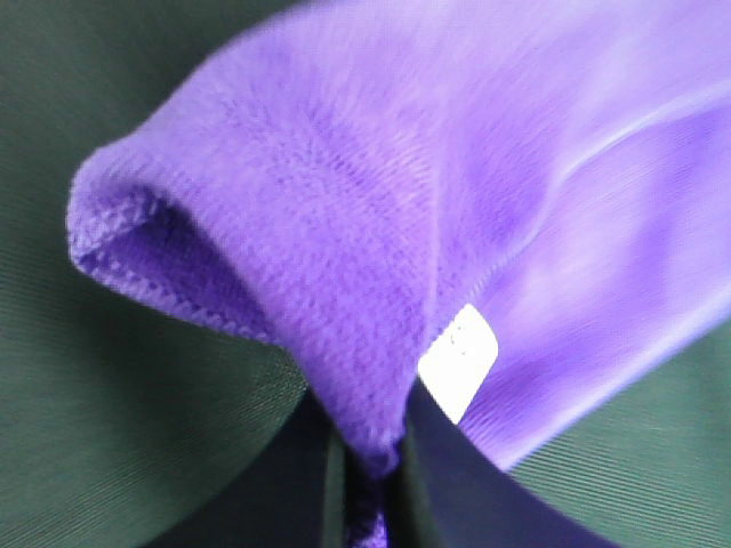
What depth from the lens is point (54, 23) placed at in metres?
0.21

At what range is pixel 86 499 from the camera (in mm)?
209

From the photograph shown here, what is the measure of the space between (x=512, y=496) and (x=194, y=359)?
173mm

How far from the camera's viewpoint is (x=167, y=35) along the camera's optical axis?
0.22 metres

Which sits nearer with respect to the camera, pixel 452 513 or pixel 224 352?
pixel 452 513

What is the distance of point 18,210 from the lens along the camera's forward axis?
209 mm

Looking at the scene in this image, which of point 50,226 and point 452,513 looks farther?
point 50,226

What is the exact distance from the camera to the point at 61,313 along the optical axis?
0.691ft

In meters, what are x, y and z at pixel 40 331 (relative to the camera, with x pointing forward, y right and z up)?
(0.209, -0.118, -0.030)

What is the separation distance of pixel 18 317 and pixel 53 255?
1.00 inches

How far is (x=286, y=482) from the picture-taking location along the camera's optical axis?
73 mm

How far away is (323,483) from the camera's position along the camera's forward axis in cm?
7.3

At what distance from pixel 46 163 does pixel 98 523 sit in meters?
0.13

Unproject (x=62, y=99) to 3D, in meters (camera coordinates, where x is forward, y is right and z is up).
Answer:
(0.212, -0.112, 0.056)

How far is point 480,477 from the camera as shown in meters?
0.07

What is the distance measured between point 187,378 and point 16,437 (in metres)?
0.06

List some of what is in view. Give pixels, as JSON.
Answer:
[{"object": "tag", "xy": [457, 363]}, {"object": "towel", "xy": [377, 228]}]
